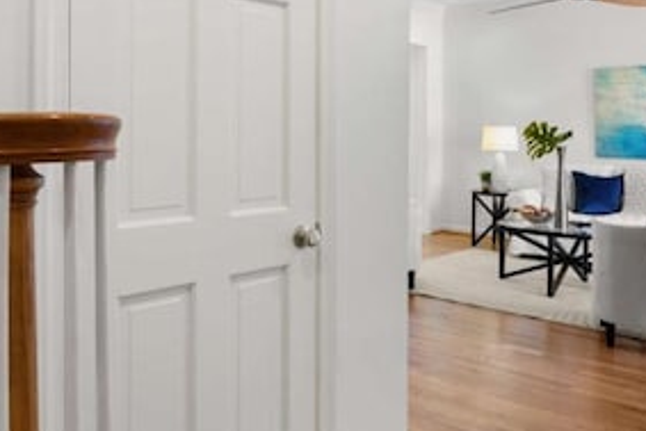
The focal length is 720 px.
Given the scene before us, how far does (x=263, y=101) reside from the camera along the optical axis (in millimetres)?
2041

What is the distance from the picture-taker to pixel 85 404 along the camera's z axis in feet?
5.47

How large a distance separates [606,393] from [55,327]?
2666 mm

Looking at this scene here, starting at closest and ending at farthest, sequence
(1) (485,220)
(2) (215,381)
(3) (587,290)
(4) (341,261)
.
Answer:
(2) (215,381), (4) (341,261), (3) (587,290), (1) (485,220)

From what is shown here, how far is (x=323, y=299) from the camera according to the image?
2.27 meters

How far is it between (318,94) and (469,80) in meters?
6.22

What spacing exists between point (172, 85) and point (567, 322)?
348 centimetres

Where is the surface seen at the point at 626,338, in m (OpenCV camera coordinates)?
(1.78, 0.71, 4.23)

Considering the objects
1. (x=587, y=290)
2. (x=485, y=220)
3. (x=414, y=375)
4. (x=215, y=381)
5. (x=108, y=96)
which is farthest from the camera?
(x=485, y=220)

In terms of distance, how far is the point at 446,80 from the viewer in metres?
8.24

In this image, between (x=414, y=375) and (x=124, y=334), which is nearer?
(x=124, y=334)

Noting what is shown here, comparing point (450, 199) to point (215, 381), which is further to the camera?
point (450, 199)

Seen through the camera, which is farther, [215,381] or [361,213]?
[361,213]

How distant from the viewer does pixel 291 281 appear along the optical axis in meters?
2.18

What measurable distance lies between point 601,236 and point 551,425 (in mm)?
1364

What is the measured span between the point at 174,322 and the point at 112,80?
24.9 inches

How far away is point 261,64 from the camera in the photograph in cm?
202

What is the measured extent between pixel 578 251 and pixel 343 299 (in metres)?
4.46

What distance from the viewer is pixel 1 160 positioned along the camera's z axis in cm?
76

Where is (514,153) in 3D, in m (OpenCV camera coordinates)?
(2.14, -0.70, 7.87)

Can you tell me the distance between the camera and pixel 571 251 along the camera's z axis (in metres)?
5.60

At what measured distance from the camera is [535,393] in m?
3.40

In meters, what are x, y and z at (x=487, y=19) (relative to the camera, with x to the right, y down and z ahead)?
(1.85, -2.20, 7.75)
